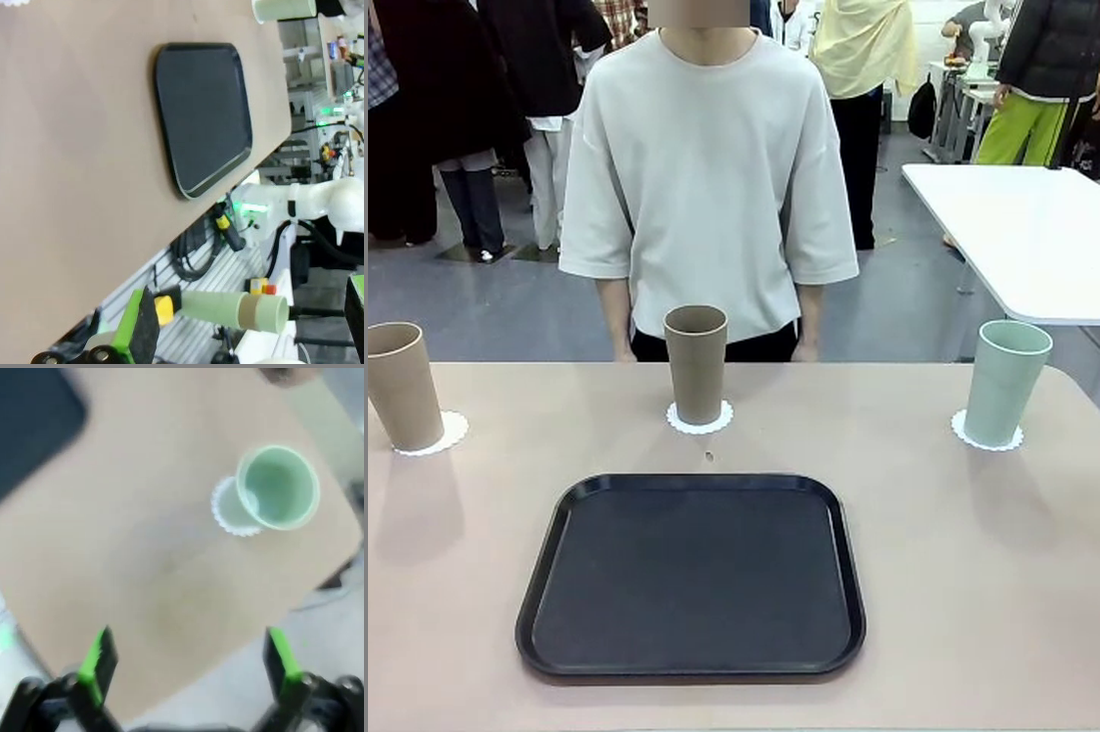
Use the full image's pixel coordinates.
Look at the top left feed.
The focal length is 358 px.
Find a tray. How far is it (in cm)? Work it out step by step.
Location: (203, 115)
Edges: (192, 43), (216, 182)
Apparent size = √((216 − 192)² + (182 − 43)²) = 141 px
True size ≈ 26.3 cm
Depth = focal length × true size ÷ apparent size = 358 × 26.3 ÷ 141 = 66.8 cm
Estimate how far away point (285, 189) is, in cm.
111.6
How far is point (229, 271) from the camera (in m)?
1.06
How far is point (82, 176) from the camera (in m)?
0.40
